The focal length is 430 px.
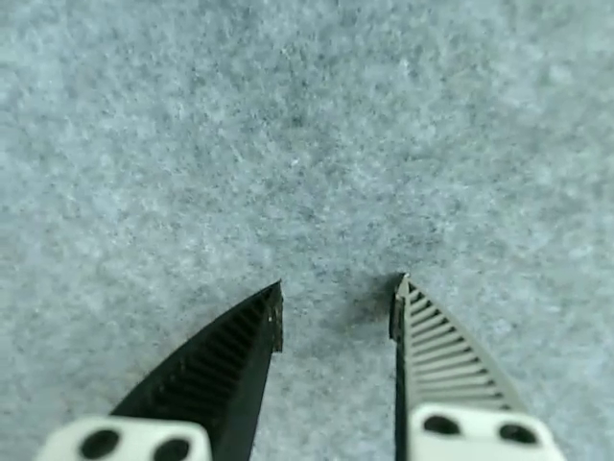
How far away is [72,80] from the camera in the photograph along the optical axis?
0.362 feet

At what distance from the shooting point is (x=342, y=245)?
0.119 meters

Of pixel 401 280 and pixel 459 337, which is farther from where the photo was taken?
pixel 401 280

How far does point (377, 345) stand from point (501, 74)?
0.258ft

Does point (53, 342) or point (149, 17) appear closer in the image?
point (149, 17)

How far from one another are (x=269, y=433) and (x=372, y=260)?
66mm

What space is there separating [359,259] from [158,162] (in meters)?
0.060

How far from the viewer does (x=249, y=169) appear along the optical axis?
11.4 cm

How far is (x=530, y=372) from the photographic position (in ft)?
0.415

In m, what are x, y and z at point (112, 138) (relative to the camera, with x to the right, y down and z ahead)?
(-0.050, -0.024, 0.114)

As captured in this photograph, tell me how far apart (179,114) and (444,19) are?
0.224 feet

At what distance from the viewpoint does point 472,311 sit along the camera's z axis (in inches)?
4.81

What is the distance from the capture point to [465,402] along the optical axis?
0.261ft

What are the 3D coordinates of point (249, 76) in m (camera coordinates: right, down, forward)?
(-0.014, -0.038, 0.107)

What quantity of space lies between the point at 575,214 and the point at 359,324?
0.064 m

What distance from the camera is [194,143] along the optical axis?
11.3 centimetres

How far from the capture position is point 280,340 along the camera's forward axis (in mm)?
123

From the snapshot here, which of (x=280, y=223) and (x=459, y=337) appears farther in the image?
(x=280, y=223)

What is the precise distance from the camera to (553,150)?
108mm

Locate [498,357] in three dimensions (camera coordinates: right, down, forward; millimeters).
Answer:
(56, 37, 126)

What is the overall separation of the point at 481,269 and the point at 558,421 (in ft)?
0.183
